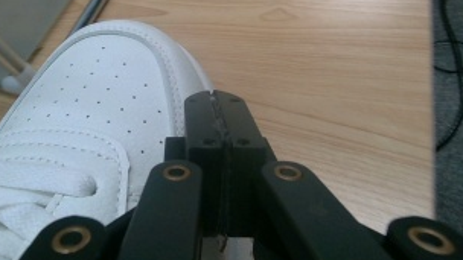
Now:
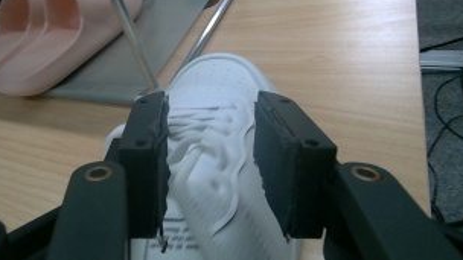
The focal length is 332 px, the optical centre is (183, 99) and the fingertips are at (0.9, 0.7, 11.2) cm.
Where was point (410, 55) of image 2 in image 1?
[417, 10]
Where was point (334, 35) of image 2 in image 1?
out of view
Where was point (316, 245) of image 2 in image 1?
out of view
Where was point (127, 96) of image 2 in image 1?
out of view
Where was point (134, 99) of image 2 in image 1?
[2, 84]
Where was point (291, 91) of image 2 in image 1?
[233, 73]
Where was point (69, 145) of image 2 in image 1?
out of view
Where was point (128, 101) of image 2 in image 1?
out of view
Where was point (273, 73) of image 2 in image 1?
[207, 40]
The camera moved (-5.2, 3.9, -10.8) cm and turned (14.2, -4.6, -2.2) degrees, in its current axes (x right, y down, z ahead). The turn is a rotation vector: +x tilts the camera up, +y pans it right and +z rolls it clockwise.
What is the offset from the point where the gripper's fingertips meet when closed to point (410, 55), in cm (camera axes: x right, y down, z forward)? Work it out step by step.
Match in image 1: (417, 10)
Lens distortion: small
With the camera's turn undone = (417, 10) rotated by (-14.2, 4.6, 2.2) degrees = (453, 101)
Disparity in y = 101 - 55 = 46 px
Pixels from centre = 101 - 99 = 2 px
Depth = (focal length * move down - pixels from centre * move ahead) / disparity = (332 * 3.9 - 2 * (-10.8)) / 46 = (1294.8 - (-21.6)) / 46 = 1316.4 / 46 = 28.6 cm
Right of the camera ~ 19.8 cm
Down from the camera ~ -3.8 cm
From the fingertips = (right, down, depth) - fingertips = (19.8, -3.8, 28.6) - (0.9, 0.7, 11.2) = (18.9, -4.5, 17.4) cm
Between the fingers? no
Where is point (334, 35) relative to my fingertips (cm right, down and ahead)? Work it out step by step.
Match in image 1: out of view, so can't triangulate
Depth ~ 32.8 cm
Right of the camera = (x - centre x) * depth / focal length = (334 - 183) * 32.8 / 332 = 14.9 cm
Down from the camera = (y - centre y) * depth / focal length = (35 - 99) * 32.8 / 332 = -6.3 cm
From the fingertips = (right, down, depth) - fingertips = (14.9, -6.3, 32.8) - (0.9, 0.7, 11.2) = (14.0, -7.0, 21.6) cm
Between the fingers? no
